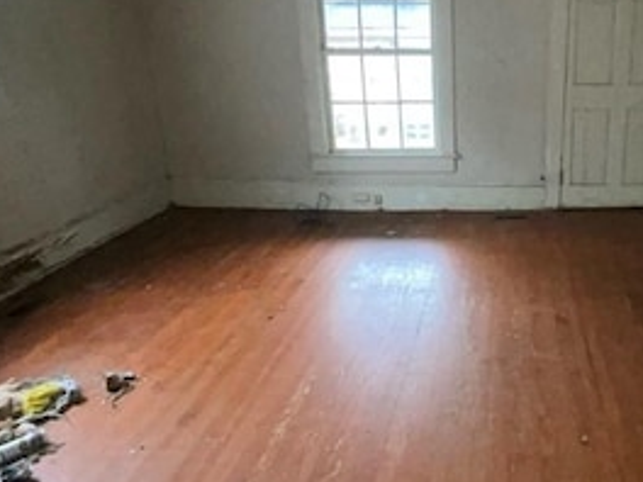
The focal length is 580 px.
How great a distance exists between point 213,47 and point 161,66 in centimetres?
44

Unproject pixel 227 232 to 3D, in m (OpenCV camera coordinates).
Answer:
(-0.60, -0.08, 4.61)

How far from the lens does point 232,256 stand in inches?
163

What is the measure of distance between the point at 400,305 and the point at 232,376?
0.91 metres

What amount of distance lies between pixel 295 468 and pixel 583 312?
5.33 ft

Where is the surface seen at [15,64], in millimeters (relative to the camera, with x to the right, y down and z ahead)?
(-1600, -1008, 3845)

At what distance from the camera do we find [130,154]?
15.8 feet

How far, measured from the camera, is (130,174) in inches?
191

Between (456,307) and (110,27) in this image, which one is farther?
(110,27)

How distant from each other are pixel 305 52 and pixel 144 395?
2769mm

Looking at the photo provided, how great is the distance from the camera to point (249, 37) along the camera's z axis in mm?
4603

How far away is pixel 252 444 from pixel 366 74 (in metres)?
3.01

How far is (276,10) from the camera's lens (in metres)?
4.46

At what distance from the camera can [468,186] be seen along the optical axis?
14.7 feet

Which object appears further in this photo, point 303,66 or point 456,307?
point 303,66

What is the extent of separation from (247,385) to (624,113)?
322 cm

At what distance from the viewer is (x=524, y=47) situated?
399 centimetres

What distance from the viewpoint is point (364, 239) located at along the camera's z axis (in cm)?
419

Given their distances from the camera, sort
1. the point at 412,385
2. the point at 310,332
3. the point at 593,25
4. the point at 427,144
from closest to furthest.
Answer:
the point at 412,385 < the point at 310,332 < the point at 593,25 < the point at 427,144

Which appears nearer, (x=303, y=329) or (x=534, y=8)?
(x=303, y=329)

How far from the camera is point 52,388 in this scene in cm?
279

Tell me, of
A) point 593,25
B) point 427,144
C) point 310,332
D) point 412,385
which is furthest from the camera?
point 427,144

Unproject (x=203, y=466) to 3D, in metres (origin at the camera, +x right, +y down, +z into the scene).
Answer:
(-0.35, 0.76, 2.23)
